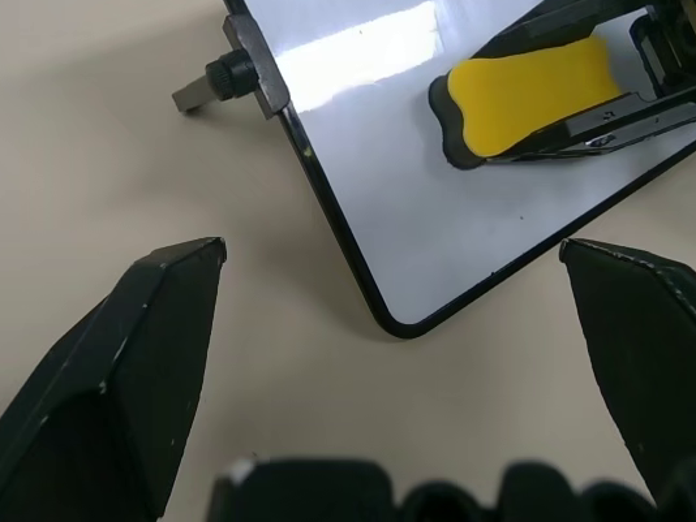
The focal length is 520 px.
the eraser at (x=529, y=93) - width (millimeters) = 27
lens-to-eraser at (x=529, y=93) distance (millimeters) = 170
